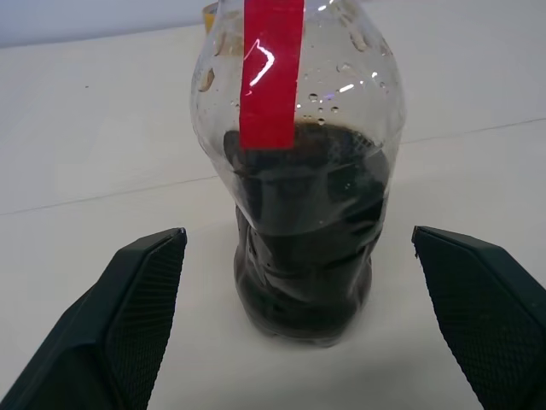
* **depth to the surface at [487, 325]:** 6.9 centimeters
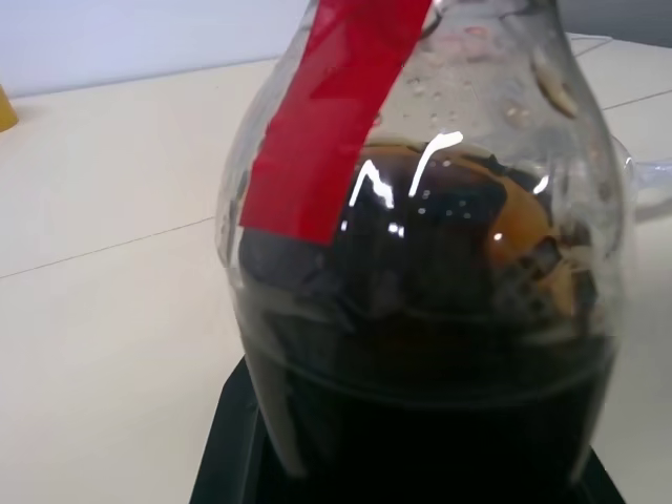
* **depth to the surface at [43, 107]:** 48.6 centimeters
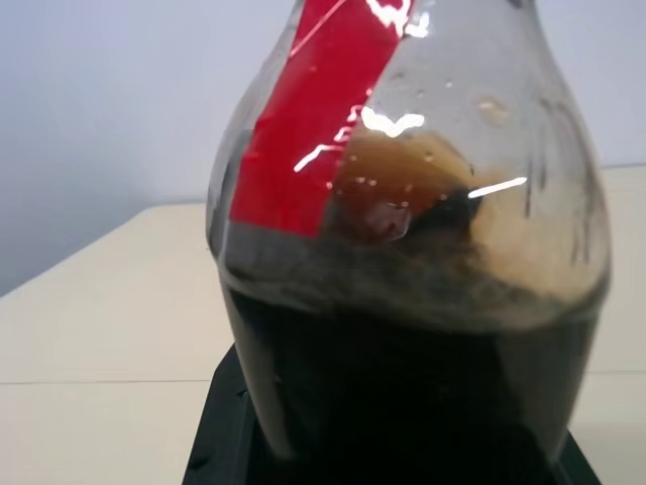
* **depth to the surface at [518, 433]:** 8.4 centimeters
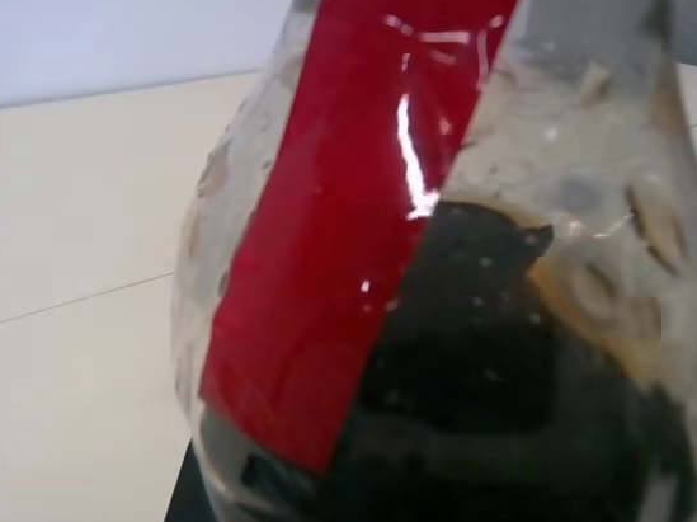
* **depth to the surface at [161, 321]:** 23.6 centimeters
